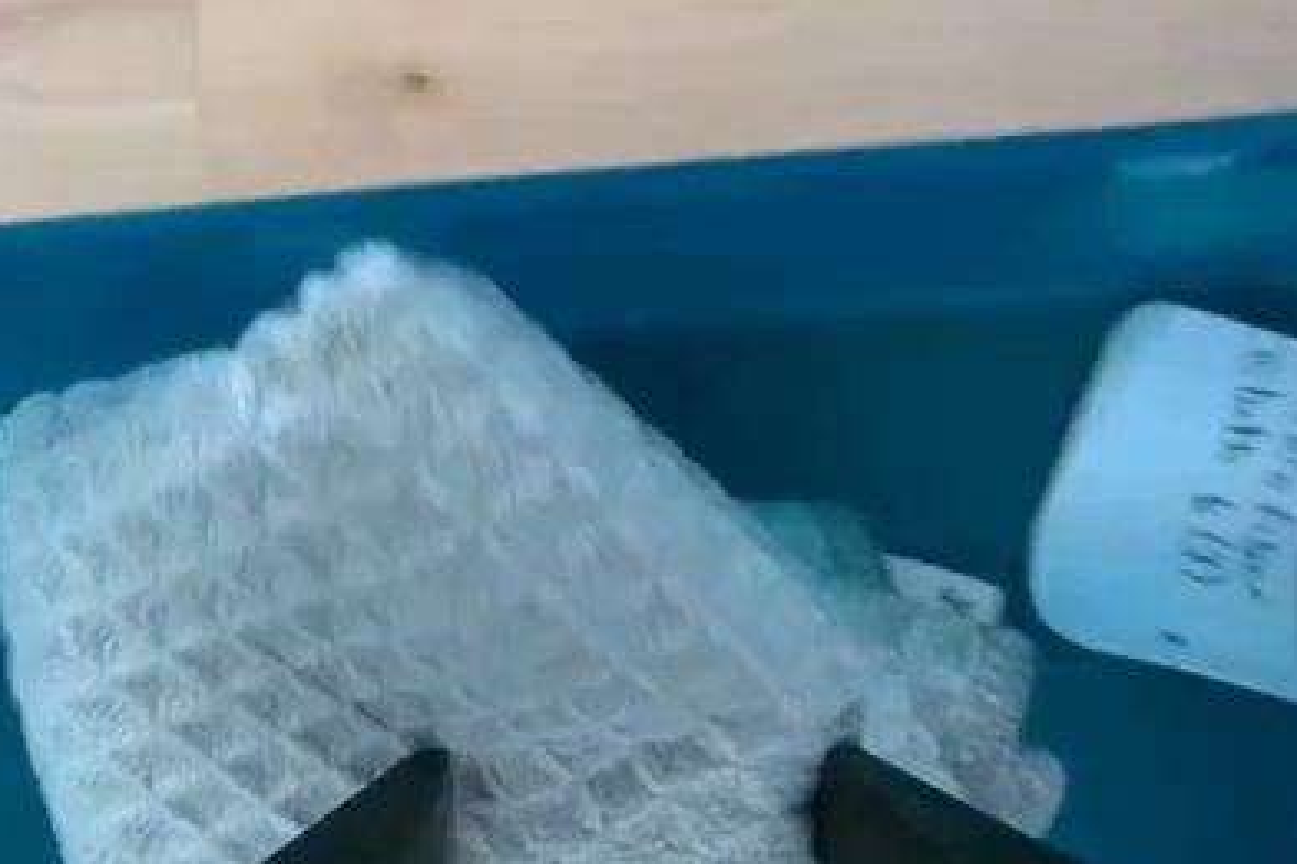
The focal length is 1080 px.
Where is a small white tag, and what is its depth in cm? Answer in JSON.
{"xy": [1222, 408], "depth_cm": 13.1}
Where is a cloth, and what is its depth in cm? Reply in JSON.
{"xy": [362, 547], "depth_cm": 10.5}
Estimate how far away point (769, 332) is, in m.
0.14
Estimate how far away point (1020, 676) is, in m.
0.12
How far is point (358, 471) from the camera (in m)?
0.10
